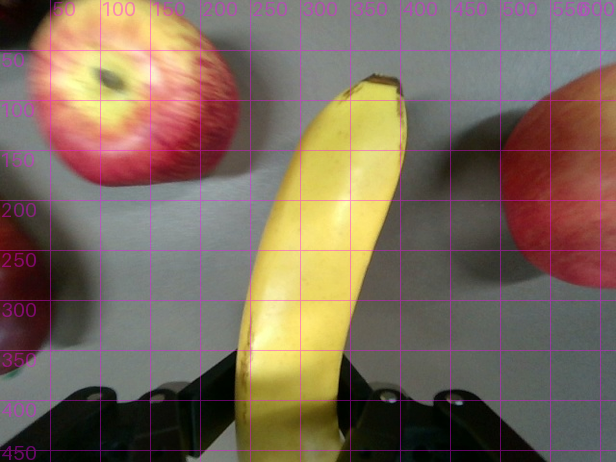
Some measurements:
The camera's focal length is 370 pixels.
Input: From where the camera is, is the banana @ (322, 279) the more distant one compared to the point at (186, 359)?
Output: no
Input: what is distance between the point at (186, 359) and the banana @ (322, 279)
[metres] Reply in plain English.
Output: Straight line: 0.142m.
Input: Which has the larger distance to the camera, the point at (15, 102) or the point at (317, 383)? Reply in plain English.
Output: The point at (15, 102) is deeper.
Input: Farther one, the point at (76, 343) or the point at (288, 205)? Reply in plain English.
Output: I'd go with the point at (76, 343).
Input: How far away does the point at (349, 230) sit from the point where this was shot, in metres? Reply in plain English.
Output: I'd estimate 0.109m.
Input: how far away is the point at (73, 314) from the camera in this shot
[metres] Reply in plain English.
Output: The camera is 0.217m from the point at (73, 314).
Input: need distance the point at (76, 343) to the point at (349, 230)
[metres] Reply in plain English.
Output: They're about 0.199m apart.
